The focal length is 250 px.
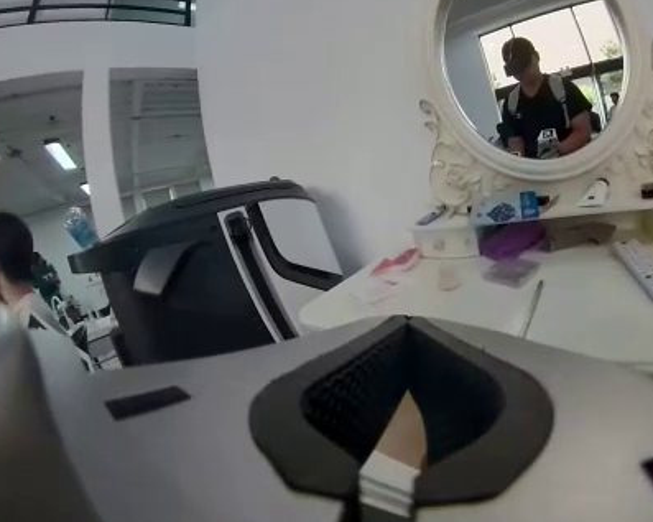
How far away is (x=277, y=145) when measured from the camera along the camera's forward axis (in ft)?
3.719

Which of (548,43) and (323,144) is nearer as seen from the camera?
(548,43)

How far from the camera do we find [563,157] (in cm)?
33.6

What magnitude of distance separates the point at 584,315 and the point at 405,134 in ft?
1.994

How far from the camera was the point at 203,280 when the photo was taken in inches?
22.99

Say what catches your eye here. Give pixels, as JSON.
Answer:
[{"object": "oval mirror", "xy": [533, 50]}]

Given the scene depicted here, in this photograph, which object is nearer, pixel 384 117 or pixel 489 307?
pixel 489 307

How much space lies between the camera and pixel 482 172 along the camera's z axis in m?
0.490

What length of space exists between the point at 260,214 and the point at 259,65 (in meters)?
0.937

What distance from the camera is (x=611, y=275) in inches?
9.01

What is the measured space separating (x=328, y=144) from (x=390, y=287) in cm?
60.8

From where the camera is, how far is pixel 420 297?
0.440 m

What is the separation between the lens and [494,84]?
391 millimetres

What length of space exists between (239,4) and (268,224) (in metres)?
1.492

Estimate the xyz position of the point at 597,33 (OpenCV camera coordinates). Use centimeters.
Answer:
(51.8, -43.8, 16.1)

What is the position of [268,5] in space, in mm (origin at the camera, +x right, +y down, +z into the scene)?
(-384, -1171, 852)

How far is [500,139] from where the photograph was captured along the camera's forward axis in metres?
0.434

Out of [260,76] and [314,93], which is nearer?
[314,93]
